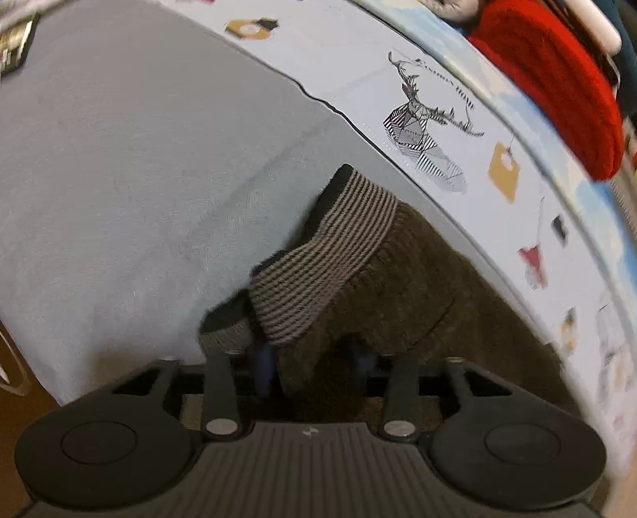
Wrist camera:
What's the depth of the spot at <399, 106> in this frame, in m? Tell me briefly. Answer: The distance between the lens and the spot at <399, 106> is 0.324 m.
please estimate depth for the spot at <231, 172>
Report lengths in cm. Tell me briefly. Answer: Along the camera's viewing axis, the spot at <231, 172> is 21.9 cm out.
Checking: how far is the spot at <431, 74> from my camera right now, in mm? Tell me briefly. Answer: The spot at <431, 74> has a depth from the camera of 392 mm.
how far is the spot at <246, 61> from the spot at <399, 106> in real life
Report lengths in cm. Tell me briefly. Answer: Going straight from the spot at <399, 106> to the spot at <246, 61> covers 18.4 cm.
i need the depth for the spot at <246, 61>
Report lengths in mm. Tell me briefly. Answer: Along the camera's viewing axis, the spot at <246, 61> is 266 mm out.
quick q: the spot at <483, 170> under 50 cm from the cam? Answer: Yes
